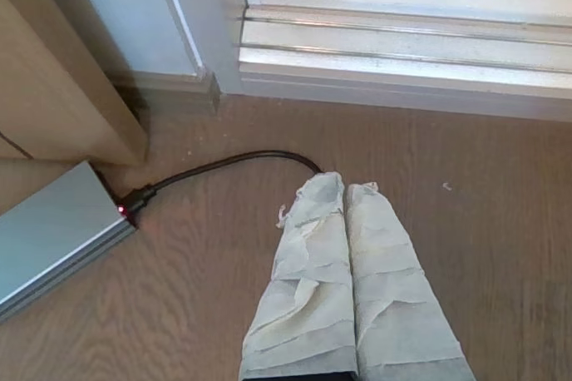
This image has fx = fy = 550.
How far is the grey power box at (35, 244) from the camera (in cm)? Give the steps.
Actual size: about 10.9 cm
Opposite edges: (12, 208), (60, 281)
Size in the image = sqrt((60 - 12)^2 + (281 - 208)^2) = 87 px
Distance = focal length * actual size / size in the image = 550 * 10.9 / 87 = 68.9 cm
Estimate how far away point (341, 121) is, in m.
0.76
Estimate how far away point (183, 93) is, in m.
0.73
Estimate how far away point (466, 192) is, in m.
0.72
